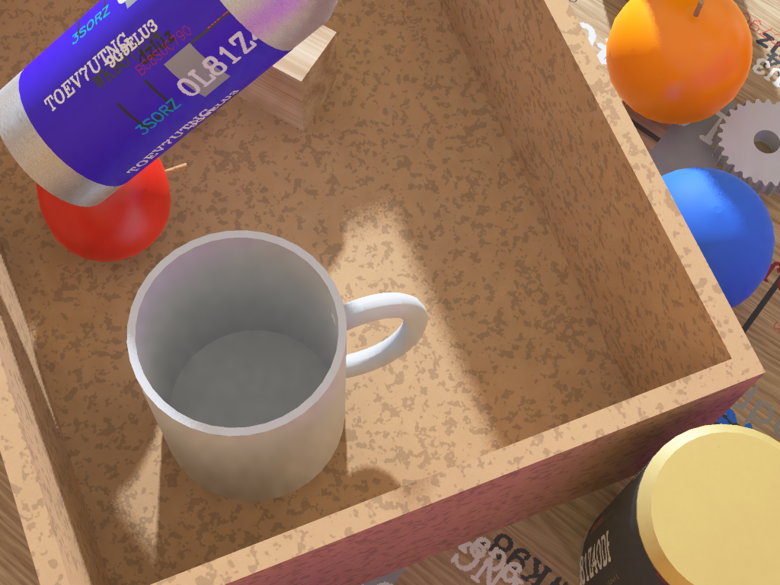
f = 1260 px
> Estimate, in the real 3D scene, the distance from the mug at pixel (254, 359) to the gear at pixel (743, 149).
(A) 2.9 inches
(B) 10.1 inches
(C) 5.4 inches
(B)
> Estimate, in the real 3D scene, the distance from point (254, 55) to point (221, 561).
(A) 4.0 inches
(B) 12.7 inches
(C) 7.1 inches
(C)
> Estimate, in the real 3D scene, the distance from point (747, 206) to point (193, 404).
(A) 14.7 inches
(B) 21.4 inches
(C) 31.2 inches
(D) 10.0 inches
(D)
